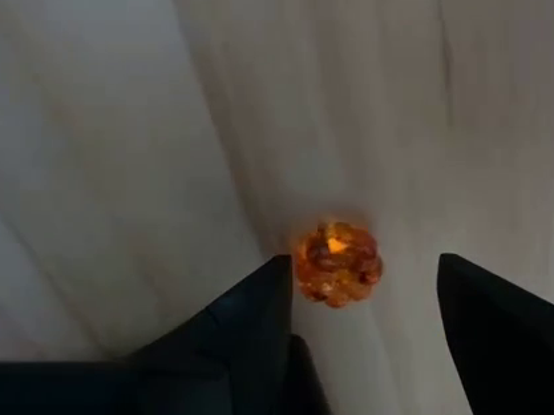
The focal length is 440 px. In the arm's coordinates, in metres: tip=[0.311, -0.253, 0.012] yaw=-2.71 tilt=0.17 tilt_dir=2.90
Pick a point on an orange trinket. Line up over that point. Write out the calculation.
Orange trinket: at (338, 265)
Where the gripper would land: (355, 260)
Gap right in the image: about -0.005 m
Gap up in the image: about -0.001 m
Image right, in the arm's axes = (cos(yaw), sin(yaw)) = (cos(-2.71), sin(-2.71)) = (-0.908, -0.418)
Image up, in the arm's axes = (-sin(yaw), cos(yaw)) = (0.418, -0.908)
Move = gap right * image right + gap up * image up = -0.005 * (-0.908, -0.418) + (-0.001) * (0.418, -0.908) = (0.004, 0.003) m
Target = tip + move = (0.311, -0.253) + (0.004, 0.003) = (0.315, -0.250) m
Distance to move = sqrt(0.004^2 + 0.003^2) = 0.005 m
Lined up already (within 0.02 m)? 0.005 < 0.02, so yes
